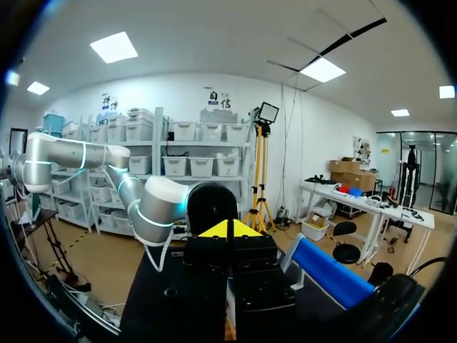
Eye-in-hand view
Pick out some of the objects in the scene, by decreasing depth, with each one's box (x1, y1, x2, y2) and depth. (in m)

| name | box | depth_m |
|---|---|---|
| cardboard box | [329, 157, 360, 173] | 2.613 |
| cardboard box | [306, 212, 326, 228] | 1.921 |
| white plastic storage bin | [301, 220, 328, 242] | 1.839 |
| white plastic storage bin | [225, 124, 248, 143] | 1.832 |
| white plastic storage bin | [200, 124, 223, 141] | 1.791 |
| white plastic storage bin | [216, 157, 241, 177] | 1.786 |
| white plastic storage bin | [189, 157, 214, 177] | 1.703 |
| white plastic storage bin | [173, 122, 197, 141] | 1.682 |
| white plastic storage bin | [163, 156, 188, 177] | 1.659 |
| white plastic storage bin | [129, 156, 152, 174] | 1.654 |
| white plastic storage bin | [109, 188, 122, 204] | 1.581 |
| white plastic storage bin | [126, 121, 153, 141] | 1.567 |
| white plastic storage bin | [107, 124, 126, 143] | 1.506 |

